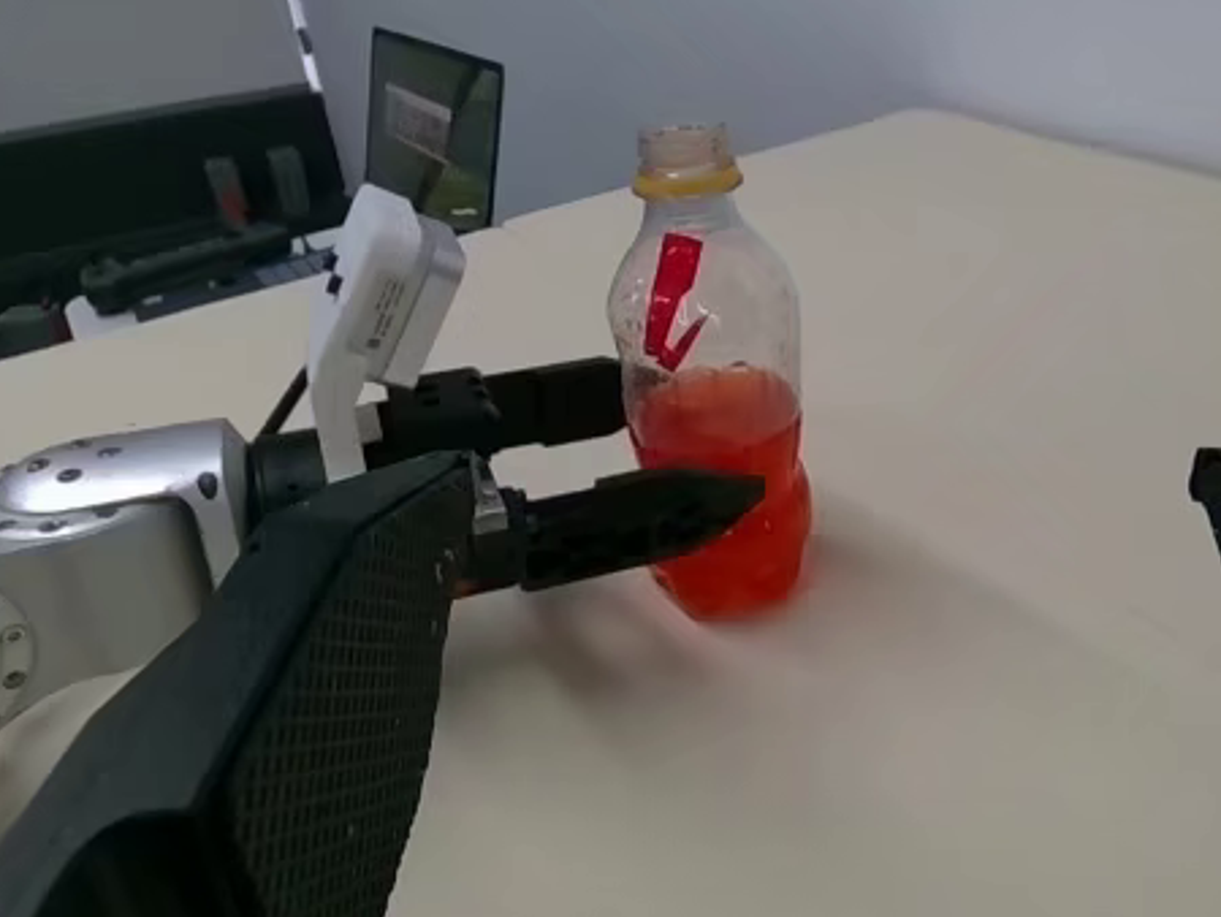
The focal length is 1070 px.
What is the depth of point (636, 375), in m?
0.31
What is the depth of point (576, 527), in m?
0.30
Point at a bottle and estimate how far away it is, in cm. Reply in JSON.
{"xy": [704, 383], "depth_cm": 30.6}
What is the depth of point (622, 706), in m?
0.31
